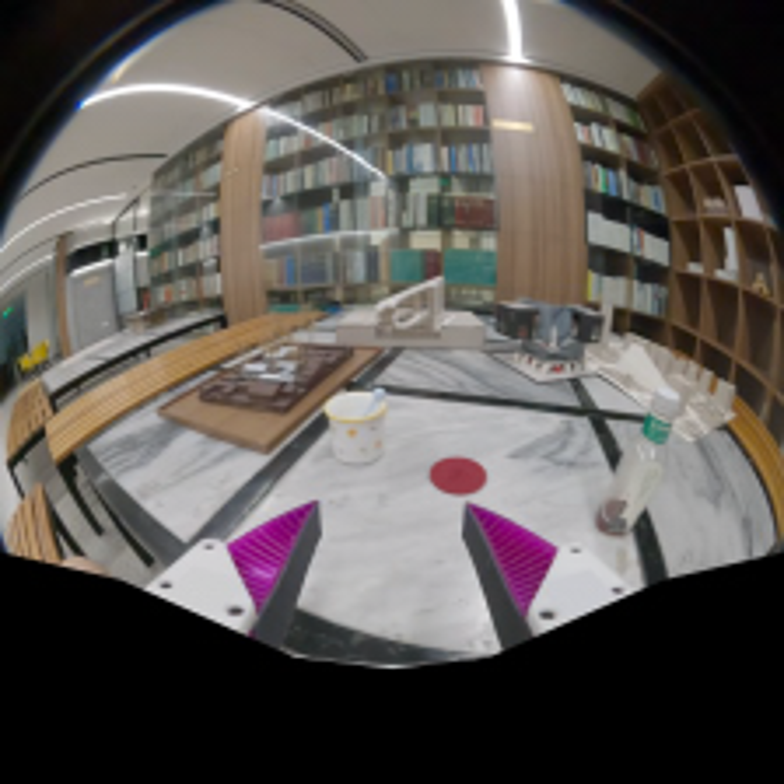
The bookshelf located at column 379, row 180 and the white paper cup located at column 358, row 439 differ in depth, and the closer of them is the white paper cup.
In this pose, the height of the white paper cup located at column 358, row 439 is 92 millimeters.
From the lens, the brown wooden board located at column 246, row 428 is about 574 millimeters away.
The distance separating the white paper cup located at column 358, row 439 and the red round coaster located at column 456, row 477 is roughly 162 millimeters.
